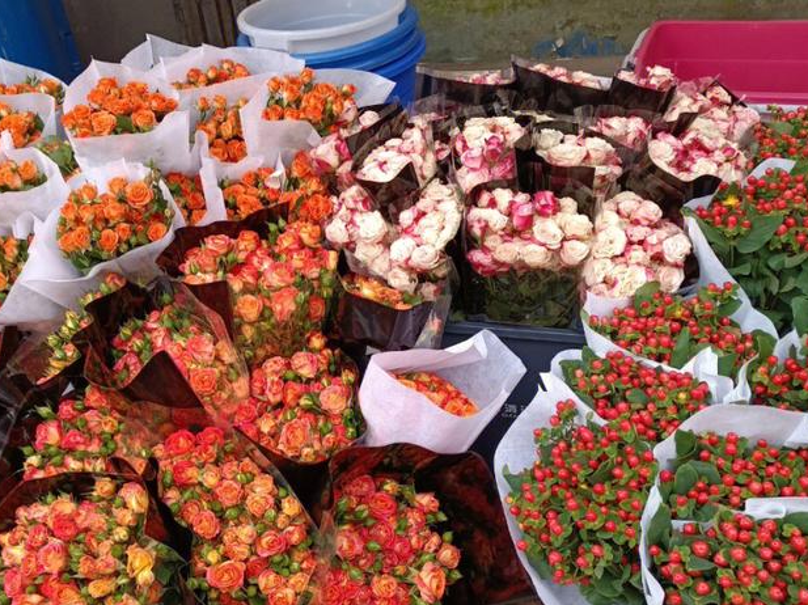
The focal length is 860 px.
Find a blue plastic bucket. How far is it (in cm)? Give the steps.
Location: (405, 72)
Opposite edges: (396, 98), (421, 33)
Span in the image = √((421 − 396)² + (98 − 33)²) = 70 px
Physical span ≈ 16.8 cm
Depth = focal length × physical span / span in the image = 860 × 16.8 / 70 = 206.4 cm
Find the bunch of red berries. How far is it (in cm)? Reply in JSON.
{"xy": [586, 506], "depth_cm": 102.0}
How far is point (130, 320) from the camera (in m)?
1.28
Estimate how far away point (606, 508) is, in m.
1.01
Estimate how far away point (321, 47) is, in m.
1.93
